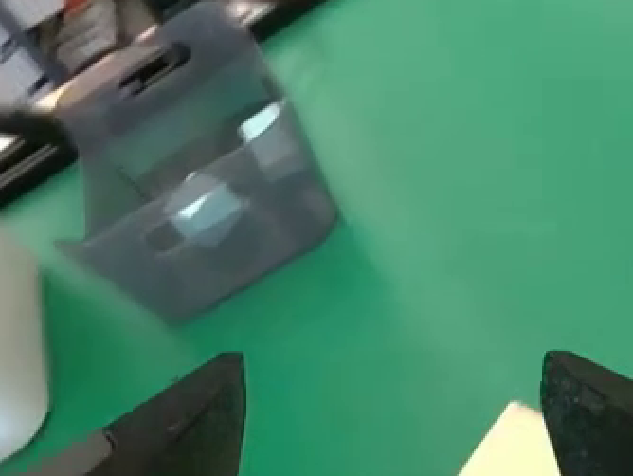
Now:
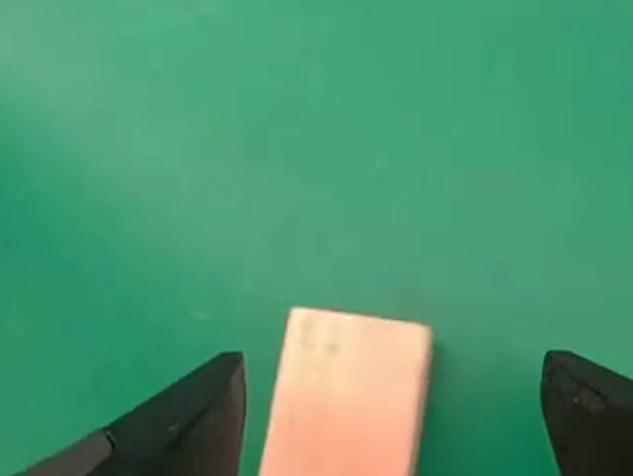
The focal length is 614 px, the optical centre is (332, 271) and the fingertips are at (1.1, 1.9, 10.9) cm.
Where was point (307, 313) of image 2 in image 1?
[513, 407]
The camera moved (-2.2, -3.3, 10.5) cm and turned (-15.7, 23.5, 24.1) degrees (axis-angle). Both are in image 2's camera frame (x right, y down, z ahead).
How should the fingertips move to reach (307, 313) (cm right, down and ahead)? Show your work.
Same point in image 1: (513, 407)
Lens distortion: small
With the camera's turn undone = (513, 407) rotated by (15.7, -23.5, -24.1) degrees = (264, 208)
Shift in y = 208 - 313 = -105 px
Pixels from centre = 208 - 271 = -63 px
Depth = (focal length × move down - pixels from centre × move ahead) / shift = (614 × (-3.3) - (-63) × 10.5) / (-105) = (-2026.2 - (-661.5)) / (-105) = -1364.7 / (-105) = 13.0 cm
Right of the camera = (x - centre x) × depth / focal length = (307 - 332) × 13.0 / 614 = -0.5 cm
Down from the camera = (y - centre y) × depth / focal length = (313 - 271) × 13.0 / 614 = 0.9 cm
From the fingertips = (right, down, depth) - fingertips = (-0.5, 0.9, 13.0) - (1.1, 1.9, 10.9) = (-1.6, -1.0, 2.1) cm
Would the fingertips close on that exact spot? no
